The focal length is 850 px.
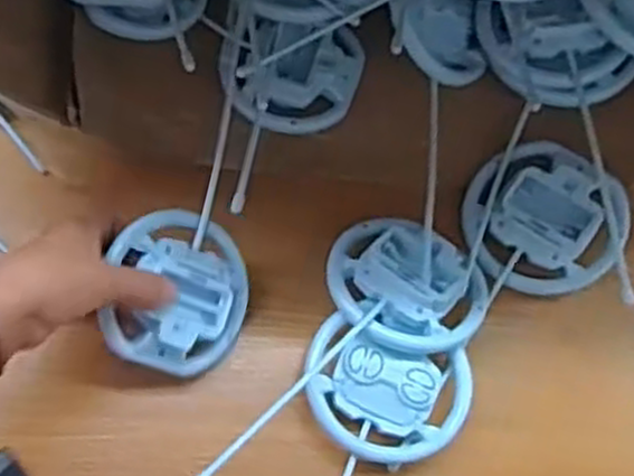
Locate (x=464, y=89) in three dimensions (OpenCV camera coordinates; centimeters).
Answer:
(9.8, -10.3, 63.3)

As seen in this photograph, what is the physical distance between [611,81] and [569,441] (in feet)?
0.802

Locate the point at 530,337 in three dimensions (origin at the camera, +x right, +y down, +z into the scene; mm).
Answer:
(141, 69, 611)

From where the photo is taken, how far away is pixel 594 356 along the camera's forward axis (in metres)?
0.614

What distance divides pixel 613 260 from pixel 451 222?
10.4 cm

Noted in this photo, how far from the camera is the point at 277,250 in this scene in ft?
1.995

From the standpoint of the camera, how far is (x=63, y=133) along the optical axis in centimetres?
57.0

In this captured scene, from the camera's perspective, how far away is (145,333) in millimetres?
520

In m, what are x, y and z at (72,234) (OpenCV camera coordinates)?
(-0.143, -0.002, 0.482)

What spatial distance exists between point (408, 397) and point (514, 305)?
109 millimetres

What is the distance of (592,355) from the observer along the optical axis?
61.4 centimetres

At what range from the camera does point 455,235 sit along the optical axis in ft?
2.002

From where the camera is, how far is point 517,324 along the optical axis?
2.009 feet

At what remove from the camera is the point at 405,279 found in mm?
566

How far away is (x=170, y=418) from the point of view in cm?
54.8
